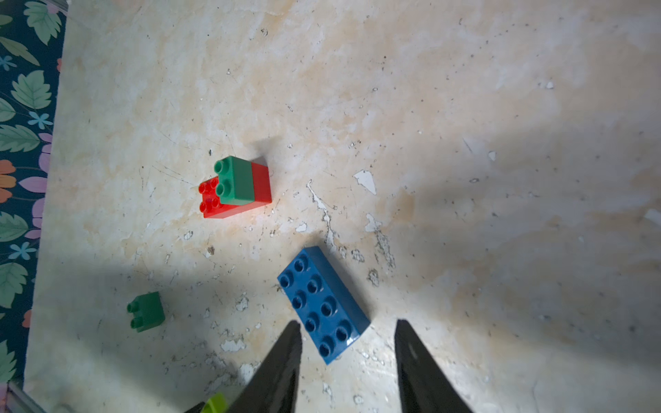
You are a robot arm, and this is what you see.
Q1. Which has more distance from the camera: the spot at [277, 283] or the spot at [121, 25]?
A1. Farther: the spot at [121, 25]

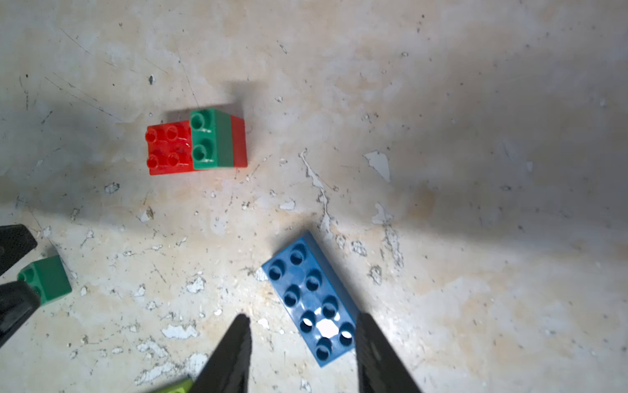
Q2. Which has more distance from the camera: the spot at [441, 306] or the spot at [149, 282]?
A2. Farther: the spot at [149, 282]

